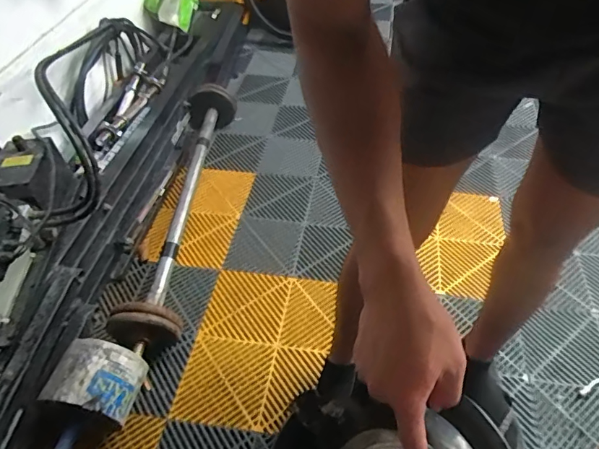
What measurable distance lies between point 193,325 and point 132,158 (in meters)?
0.51

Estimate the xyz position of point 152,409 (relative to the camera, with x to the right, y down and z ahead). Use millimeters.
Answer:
(-316, 402, 1048)

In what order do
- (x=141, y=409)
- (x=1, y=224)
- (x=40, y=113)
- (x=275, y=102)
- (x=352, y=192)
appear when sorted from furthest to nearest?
(x=275, y=102)
(x=40, y=113)
(x=141, y=409)
(x=1, y=224)
(x=352, y=192)

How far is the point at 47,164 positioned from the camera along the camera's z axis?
1.13 metres

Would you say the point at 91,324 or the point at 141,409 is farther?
the point at 91,324

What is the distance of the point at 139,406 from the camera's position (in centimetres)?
104.5

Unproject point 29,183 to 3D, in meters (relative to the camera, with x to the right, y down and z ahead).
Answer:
(-0.595, -0.094, 1.069)

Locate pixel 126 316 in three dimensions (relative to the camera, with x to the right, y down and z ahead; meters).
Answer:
(-0.369, 0.196, 1.032)

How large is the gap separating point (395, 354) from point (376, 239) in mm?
92

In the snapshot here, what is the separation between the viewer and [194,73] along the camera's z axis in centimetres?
168.2

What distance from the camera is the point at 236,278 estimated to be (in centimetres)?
127.0

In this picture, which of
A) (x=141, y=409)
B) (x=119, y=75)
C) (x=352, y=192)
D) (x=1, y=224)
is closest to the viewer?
(x=352, y=192)

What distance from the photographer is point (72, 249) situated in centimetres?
112.1

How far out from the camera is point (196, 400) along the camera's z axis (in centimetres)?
106.2

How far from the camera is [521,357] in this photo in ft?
3.55

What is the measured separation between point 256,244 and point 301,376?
418mm

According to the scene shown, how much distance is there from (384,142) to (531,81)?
0.699 ft

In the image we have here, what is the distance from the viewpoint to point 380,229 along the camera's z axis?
14.72 inches

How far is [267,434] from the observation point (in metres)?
1.01

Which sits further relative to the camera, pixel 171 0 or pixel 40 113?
pixel 171 0

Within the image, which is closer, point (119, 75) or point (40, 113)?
point (40, 113)

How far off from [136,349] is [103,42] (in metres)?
0.97

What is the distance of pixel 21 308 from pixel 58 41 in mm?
788
